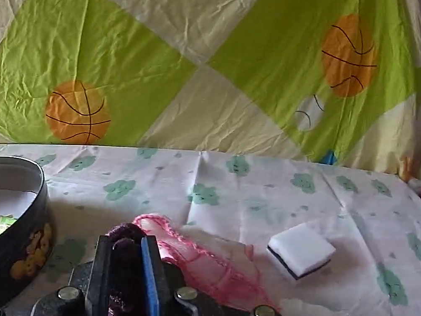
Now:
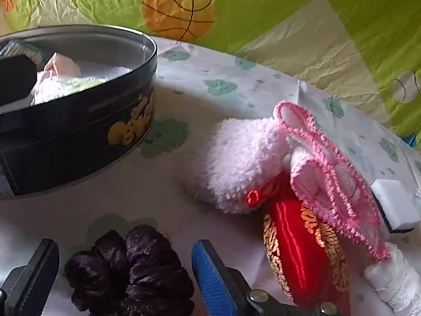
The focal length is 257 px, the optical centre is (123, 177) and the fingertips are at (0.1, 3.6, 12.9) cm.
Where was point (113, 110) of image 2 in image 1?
[11, 253]
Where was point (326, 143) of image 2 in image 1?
[184, 243]
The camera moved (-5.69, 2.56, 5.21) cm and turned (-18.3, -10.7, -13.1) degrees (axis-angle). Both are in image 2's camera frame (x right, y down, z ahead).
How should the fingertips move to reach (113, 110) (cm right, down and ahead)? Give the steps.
Same point in image 1: (11, 253)
Lens distortion: too large to triangulate
Estimated depth: about 16.9 cm
Right of the camera = (x - centre x) * depth / focal length = (113 - 123) * 16.9 / 257 = -0.7 cm
Down from the camera = (y - centre y) * depth / focal length = (110 - 177) * 16.9 / 257 = -4.4 cm
Offset = (right, down, depth) - fingertips = (-0.7, -4.4, 16.9) - (0.1, 3.6, 12.9) = (-0.8, -8.0, 4.0) cm
Would the fingertips close on that exact spot? no
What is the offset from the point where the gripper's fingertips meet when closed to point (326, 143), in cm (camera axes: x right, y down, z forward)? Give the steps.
Same point in image 1: (184, 243)
Lens distortion: too large to triangulate
Estimated depth: about 11.4 cm
Right of the camera: about 11.7 cm
Down from the camera: about -1.9 cm
Offset = (right, down, depth) - fingertips = (11.7, -1.9, 11.4) - (0.1, 3.6, 12.9) = (11.6, -5.5, -1.5) cm
Would the fingertips close on that exact spot? no
